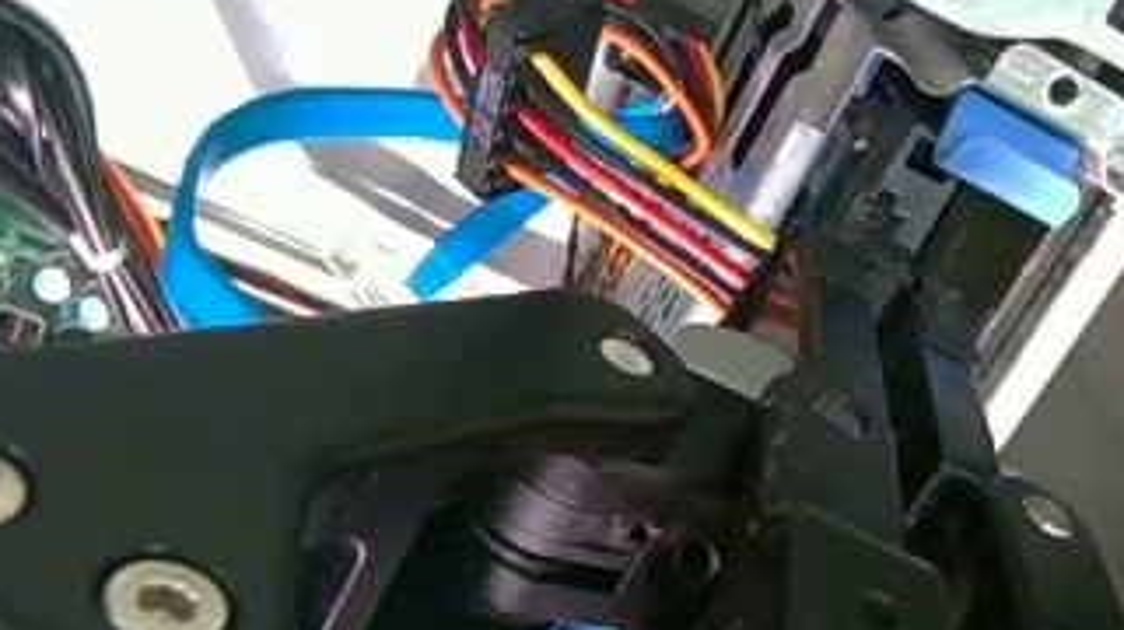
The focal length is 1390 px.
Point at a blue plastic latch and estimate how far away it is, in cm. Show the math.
Location: (1024, 162)
Edge pixels: (947, 123), (1080, 193)
Apparent span = √((1080 - 947)² + (193 - 123)²) = 150 px
Actual span ≈ 1.7 cm
Depth = focal length × actual span / apparent span = 1390 × 1.7 / 150 = 15.8 cm
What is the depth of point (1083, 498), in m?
0.267
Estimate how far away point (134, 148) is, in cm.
30.7
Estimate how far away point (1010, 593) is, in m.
0.116
